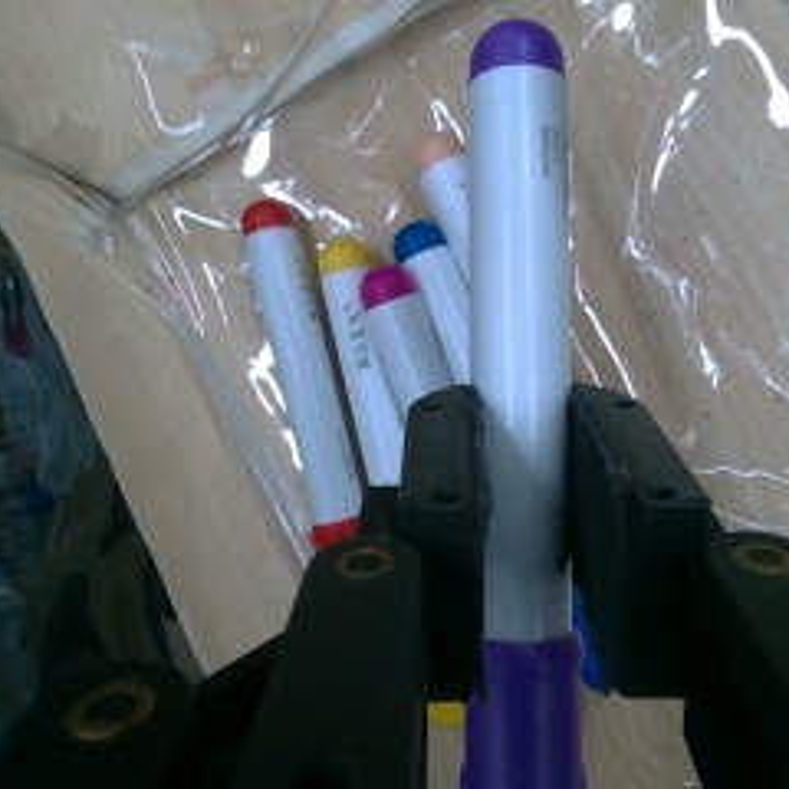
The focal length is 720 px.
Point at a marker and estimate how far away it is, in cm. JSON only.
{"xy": [267, 228], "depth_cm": 19.8}
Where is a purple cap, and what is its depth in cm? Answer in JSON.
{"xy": [521, 50], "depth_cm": 12.1}
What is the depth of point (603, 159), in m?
0.200
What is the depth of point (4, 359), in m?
0.261
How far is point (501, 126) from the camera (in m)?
0.121
